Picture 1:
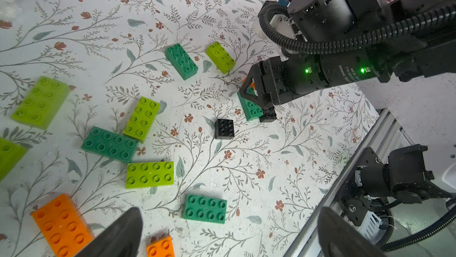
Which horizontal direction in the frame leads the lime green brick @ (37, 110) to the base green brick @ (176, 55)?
right

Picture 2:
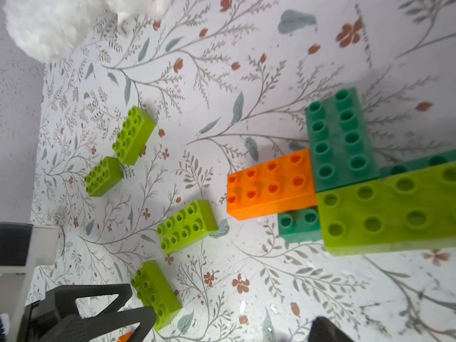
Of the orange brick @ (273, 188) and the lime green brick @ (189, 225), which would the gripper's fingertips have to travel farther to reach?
the lime green brick

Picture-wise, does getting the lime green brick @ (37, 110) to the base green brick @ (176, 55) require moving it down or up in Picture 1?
up

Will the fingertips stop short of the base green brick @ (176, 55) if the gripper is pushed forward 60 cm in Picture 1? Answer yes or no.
no

